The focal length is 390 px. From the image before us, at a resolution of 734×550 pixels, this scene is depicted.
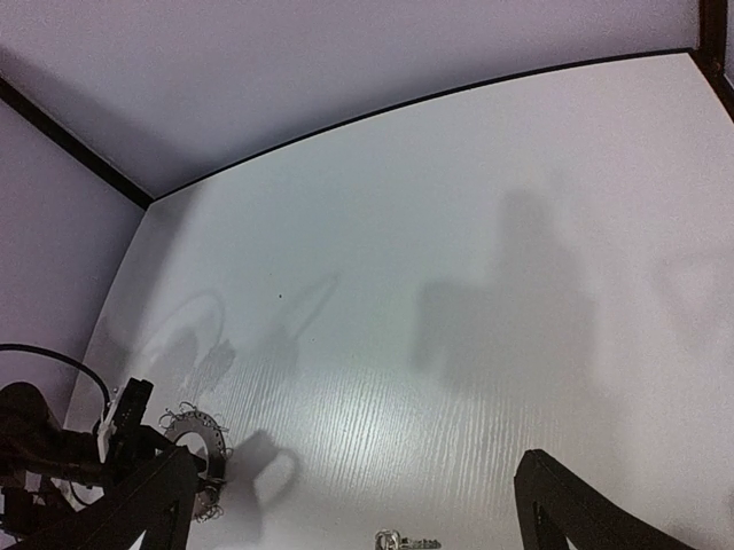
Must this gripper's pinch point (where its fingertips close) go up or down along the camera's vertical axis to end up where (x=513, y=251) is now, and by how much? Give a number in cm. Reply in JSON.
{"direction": "up", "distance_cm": 7.3}

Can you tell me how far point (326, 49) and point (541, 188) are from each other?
355 mm

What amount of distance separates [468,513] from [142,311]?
2.047ft

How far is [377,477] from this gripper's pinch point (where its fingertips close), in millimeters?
229

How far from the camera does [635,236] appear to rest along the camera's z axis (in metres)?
0.272

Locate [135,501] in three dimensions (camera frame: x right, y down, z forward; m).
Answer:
(-0.046, 0.047, 0.064)

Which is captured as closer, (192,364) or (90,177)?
(192,364)

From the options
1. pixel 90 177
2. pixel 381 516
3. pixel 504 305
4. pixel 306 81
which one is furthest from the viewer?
pixel 90 177

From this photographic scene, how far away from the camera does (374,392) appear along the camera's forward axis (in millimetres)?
334

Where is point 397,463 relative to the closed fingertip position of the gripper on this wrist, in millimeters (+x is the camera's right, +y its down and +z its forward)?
(32, 99, 196)

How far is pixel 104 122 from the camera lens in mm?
684

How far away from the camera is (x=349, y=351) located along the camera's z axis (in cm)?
37.0

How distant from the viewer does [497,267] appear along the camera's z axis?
1.087 ft

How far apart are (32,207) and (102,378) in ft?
1.446

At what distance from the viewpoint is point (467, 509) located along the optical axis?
0.244 m

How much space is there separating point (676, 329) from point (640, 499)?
0.125 m

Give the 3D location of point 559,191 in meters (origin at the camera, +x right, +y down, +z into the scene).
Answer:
(0.191, -0.079, 0.332)

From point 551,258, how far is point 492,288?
5.8cm

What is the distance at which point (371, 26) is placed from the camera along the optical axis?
1.464ft

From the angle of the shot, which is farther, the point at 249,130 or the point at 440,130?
the point at 249,130

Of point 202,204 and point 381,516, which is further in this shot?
point 202,204

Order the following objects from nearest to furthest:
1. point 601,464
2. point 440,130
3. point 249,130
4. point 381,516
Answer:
point 601,464 → point 381,516 → point 440,130 → point 249,130

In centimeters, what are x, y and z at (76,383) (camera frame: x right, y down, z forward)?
(-61.0, 23.4, 68.1)

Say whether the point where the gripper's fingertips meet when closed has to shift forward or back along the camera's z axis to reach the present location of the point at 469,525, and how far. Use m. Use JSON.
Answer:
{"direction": "forward", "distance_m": 0.143}

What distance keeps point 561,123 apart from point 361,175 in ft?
0.831

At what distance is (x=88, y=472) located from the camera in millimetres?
296

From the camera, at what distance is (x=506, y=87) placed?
437 mm
